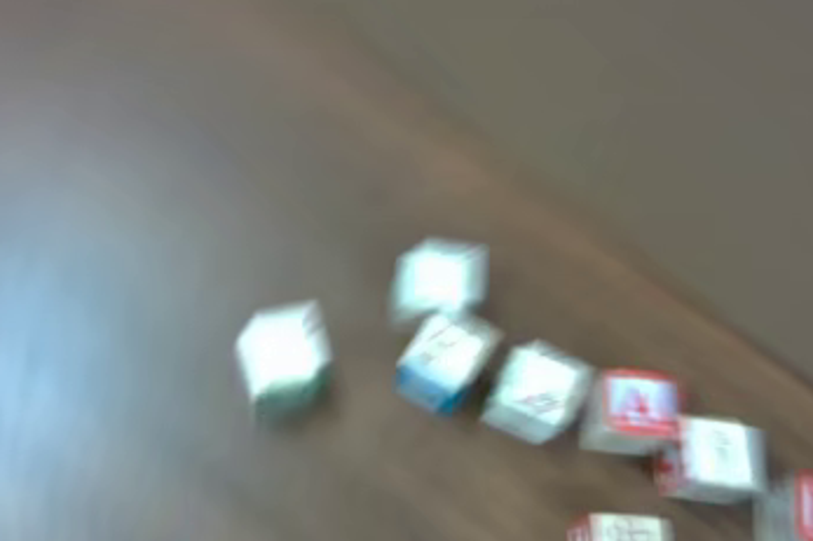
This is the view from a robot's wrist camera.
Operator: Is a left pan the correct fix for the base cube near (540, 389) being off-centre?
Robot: No
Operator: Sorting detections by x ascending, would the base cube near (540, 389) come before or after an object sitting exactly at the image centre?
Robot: After
